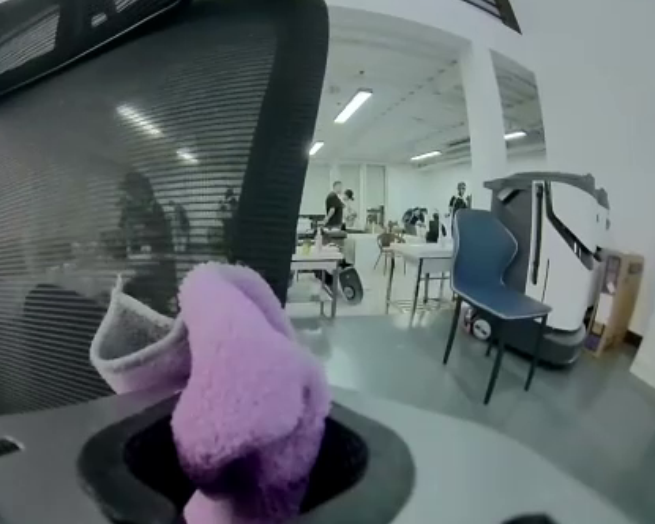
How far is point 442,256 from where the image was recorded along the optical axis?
180.0 centimetres

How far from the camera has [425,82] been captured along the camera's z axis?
270.0cm

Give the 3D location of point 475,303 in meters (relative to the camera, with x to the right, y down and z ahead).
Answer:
(0.629, 0.169, 0.980)

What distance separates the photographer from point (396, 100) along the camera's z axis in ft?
10.56

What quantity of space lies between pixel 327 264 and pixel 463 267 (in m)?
0.80

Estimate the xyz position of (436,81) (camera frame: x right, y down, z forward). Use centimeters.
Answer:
(150.4, -221.5, 262.8)

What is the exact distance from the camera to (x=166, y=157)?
116mm

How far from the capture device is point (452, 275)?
112.6 centimetres

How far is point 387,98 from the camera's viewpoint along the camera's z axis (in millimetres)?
3177

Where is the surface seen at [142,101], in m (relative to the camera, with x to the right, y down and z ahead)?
(-0.116, -0.112, 0.109)

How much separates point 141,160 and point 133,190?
21mm

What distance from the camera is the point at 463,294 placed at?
105.4cm

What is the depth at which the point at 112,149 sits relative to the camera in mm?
105

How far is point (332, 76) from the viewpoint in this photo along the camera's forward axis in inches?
98.83

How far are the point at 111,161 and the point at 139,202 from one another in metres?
0.04
